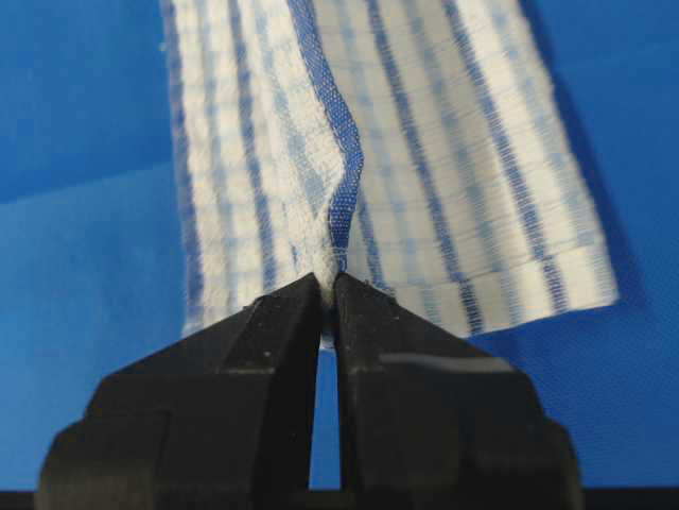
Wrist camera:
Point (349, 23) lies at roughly 9.7 in from the camera.
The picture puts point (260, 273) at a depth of 9.1 in.
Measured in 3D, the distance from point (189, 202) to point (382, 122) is 2.9 in.
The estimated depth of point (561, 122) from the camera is 8.8 in.
